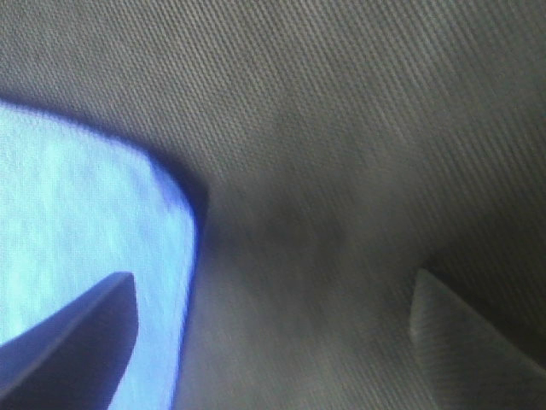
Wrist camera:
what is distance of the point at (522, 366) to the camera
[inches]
Close to 2.9 in.
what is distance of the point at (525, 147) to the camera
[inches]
Close to 3.9 in.
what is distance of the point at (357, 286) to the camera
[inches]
Close to 4.6 in.
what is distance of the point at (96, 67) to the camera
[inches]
Close to 5.1 in.
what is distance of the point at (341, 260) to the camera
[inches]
Close to 4.6 in.
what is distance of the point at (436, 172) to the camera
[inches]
Close to 4.2 in.
